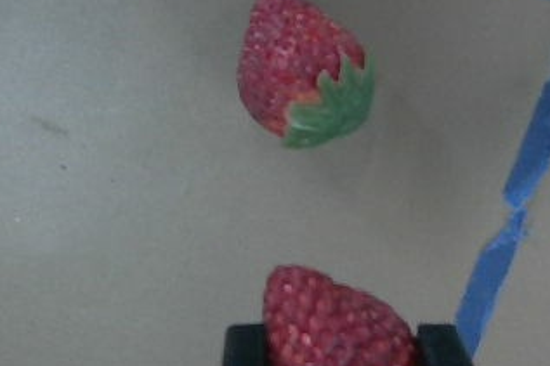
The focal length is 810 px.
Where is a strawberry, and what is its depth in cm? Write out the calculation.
Pixel: (306, 75)
Endpoints: (246, 34), (362, 122)
Size in pixels = sqrt((362 - 246)^2 + (122 - 34)^2) = 146 px
Actual size ≈ 3.5 cm
Depth = focal length * actual size / size in pixels = 810 * 3.5 / 146 = 19.4 cm
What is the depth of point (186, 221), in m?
0.223
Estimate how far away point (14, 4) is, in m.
0.205
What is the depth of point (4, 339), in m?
0.235
